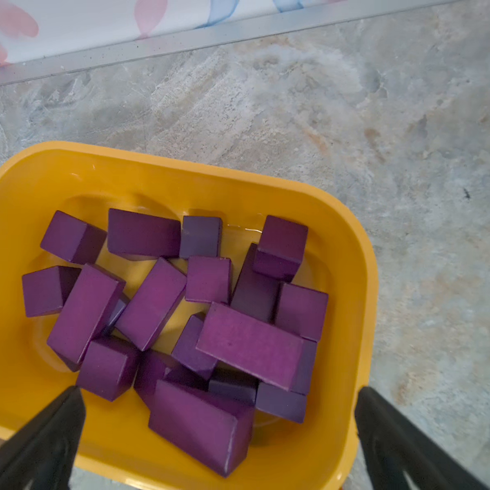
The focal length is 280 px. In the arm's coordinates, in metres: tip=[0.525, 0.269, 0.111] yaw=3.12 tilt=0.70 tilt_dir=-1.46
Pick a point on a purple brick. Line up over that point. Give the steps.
Purple brick: pixel (201, 421)
Spot straight below the gripper: (238, 371)
Offset right in the image ≈ -0.019 m
Offset up in the image ≈ -0.023 m
Image right, in the arm's axes = (cos(yaw), sin(yaw)) = (cos(3.12), sin(3.12)) = (-1.000, 0.022)
Image up, in the arm's axes = (-sin(yaw), cos(yaw)) = (-0.022, -1.000)
Move = offset right × image right + offset up × image up = -0.019 × (-1.000, 0.022) + (-0.023) × (-0.022, -1.000) = (0.020, 0.023) m
Target = tip + move = (0.525, 0.269) + (0.020, 0.023) = (0.545, 0.292) m
Distance to move = √(0.020² + 0.023²) = 0.030 m
Lined up before the move (within 0.02 m)? 0.030 ≥ 0.02, so no
